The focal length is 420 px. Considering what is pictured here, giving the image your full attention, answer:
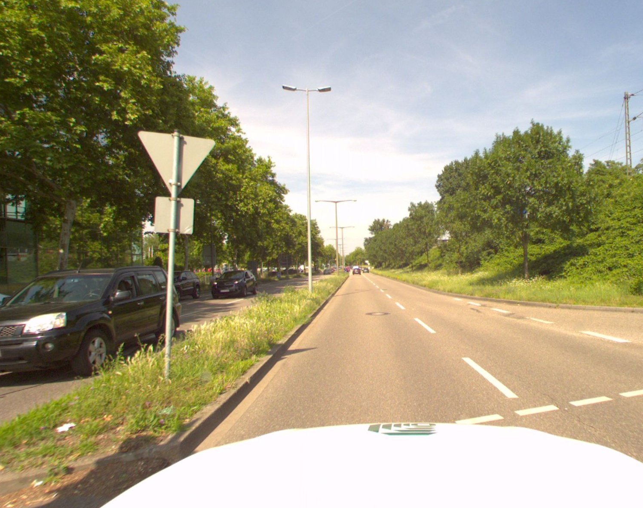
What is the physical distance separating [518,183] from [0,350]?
60.5ft

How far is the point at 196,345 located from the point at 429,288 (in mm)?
21917

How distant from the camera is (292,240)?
218 feet

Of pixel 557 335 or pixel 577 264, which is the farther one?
pixel 577 264

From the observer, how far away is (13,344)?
6.28 meters

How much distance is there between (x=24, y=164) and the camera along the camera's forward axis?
21.4m

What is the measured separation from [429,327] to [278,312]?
367 cm

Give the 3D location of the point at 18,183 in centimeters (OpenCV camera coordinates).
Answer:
(-1611, -376, 2632)

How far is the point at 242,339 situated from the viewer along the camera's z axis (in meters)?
7.56

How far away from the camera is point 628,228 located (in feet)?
66.4

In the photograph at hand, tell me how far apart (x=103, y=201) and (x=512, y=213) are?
2281 cm

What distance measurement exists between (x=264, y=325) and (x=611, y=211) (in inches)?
963

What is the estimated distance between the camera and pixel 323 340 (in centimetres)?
852

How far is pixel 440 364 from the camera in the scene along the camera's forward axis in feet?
19.6

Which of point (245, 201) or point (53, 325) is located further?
point (245, 201)

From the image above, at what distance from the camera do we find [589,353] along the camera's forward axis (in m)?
5.99

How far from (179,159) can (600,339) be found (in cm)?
765

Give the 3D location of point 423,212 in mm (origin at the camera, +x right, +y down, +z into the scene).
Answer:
(12426, -4964, 48845)

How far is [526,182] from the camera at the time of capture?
17903 mm

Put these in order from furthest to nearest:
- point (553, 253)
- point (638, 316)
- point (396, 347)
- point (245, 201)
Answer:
point (245, 201) → point (553, 253) → point (638, 316) → point (396, 347)

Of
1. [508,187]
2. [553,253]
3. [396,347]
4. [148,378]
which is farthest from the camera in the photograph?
[553,253]

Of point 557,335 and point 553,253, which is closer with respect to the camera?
point 557,335

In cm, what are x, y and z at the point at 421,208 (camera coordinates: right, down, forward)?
(1231, -546, 4948)
